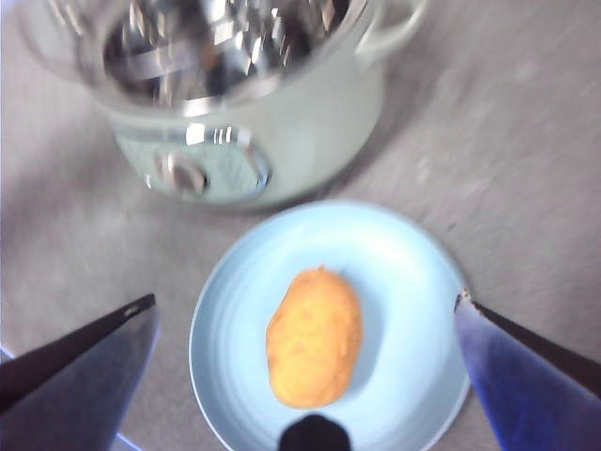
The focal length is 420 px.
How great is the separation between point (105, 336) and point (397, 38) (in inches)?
11.16

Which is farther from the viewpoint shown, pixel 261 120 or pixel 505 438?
pixel 261 120

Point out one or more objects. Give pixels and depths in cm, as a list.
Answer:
- potato (315, 349): 26.6 cm
- steamer (283, 141): 31.1 cm

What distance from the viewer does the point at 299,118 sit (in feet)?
0.996

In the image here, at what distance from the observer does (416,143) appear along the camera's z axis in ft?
1.323

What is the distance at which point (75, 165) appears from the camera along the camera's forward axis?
479 millimetres

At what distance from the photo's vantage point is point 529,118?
0.392 metres

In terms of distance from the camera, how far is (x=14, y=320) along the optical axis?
1.274 feet

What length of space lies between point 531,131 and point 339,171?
0.582 ft

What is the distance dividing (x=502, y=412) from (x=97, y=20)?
1.334 ft

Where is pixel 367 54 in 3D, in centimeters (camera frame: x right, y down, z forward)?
(4.3, -12.3, 30.6)

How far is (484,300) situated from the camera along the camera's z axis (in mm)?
316

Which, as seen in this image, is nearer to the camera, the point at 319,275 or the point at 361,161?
the point at 319,275

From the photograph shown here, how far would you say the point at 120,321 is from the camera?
88mm

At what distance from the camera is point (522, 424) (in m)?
0.078

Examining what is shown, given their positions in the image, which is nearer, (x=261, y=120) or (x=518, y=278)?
(x=261, y=120)

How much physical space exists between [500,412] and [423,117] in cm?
37.0

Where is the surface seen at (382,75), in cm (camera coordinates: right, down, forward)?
(6.5, -12.9, 37.0)
